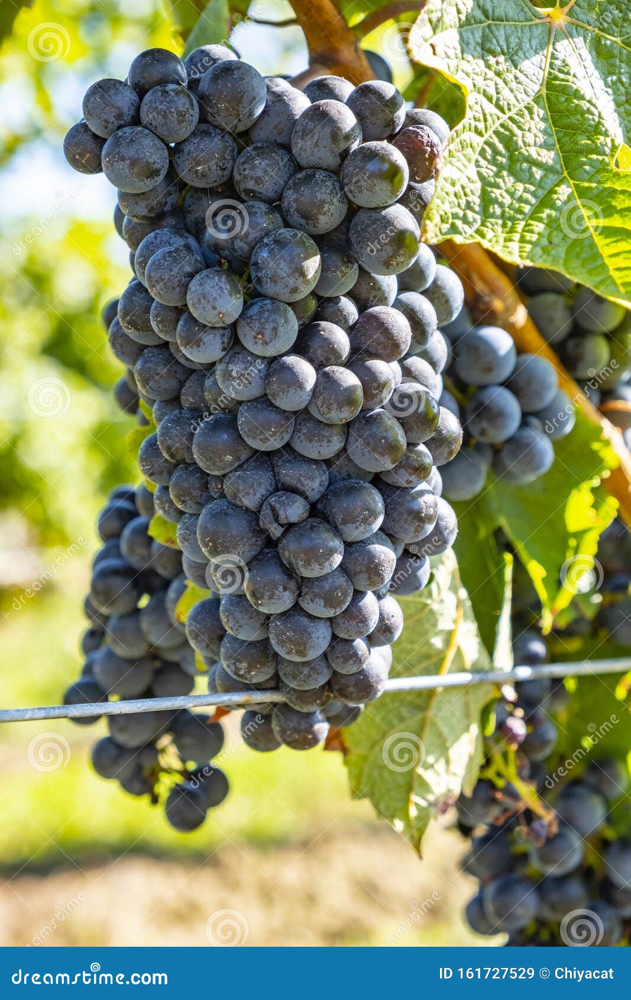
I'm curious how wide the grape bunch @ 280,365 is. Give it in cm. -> Approximately 8 centimetres
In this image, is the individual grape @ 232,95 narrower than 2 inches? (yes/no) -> Yes
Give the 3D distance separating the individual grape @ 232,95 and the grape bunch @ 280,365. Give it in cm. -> Approximately 7 centimetres
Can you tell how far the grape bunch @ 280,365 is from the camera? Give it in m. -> Approximately 0.30 metres
